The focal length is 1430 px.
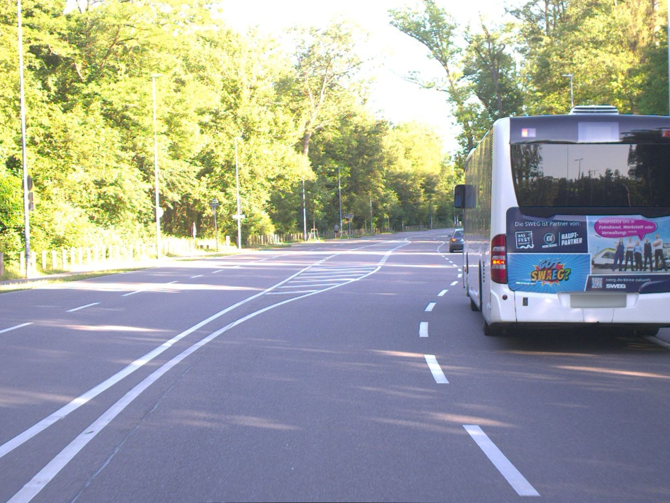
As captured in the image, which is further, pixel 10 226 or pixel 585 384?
pixel 10 226

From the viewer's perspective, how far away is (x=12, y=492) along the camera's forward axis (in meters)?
8.45

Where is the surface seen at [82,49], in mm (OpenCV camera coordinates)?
(-13768, -10922, 77914)

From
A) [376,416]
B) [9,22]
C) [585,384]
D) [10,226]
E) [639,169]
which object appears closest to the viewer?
[376,416]

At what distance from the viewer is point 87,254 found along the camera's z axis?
6165cm

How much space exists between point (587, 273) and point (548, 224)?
28.2 inches

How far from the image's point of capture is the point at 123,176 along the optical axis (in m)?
76.8

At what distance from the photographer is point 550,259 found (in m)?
16.5

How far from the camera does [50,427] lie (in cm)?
1115

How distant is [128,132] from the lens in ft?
252

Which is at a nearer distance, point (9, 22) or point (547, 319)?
point (547, 319)

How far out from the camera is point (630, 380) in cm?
1488

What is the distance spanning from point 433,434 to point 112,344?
8.93 meters

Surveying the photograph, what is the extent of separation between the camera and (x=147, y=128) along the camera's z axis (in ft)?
261

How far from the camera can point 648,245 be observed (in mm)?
16411

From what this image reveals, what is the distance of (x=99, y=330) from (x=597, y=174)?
335 inches

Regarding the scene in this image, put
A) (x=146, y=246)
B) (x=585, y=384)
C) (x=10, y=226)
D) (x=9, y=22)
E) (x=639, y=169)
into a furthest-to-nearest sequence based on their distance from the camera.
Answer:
(x=146, y=246) → (x=9, y=22) → (x=10, y=226) → (x=639, y=169) → (x=585, y=384)

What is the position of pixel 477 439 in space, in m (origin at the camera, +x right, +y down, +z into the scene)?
(1.06, 1.38, 10.67)

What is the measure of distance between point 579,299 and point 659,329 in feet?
3.13

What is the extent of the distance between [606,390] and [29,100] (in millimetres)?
50366

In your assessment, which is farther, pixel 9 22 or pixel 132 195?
pixel 132 195

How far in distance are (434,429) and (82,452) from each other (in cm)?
286

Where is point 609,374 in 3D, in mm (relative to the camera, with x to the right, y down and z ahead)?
(2927, 1309, 15395)
